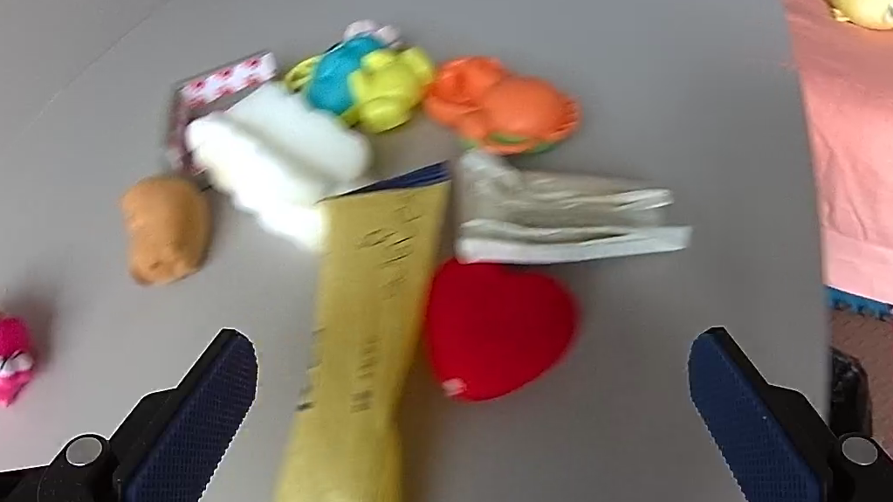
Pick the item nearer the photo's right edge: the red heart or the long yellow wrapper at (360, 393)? The red heart.
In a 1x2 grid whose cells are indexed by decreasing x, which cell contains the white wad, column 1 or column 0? Column 1.
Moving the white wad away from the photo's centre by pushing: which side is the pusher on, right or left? Right.
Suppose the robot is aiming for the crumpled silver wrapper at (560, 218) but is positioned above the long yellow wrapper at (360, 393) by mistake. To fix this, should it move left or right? Right.
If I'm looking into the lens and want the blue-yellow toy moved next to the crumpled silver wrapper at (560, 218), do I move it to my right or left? Left.
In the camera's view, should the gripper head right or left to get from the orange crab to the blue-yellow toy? Left.
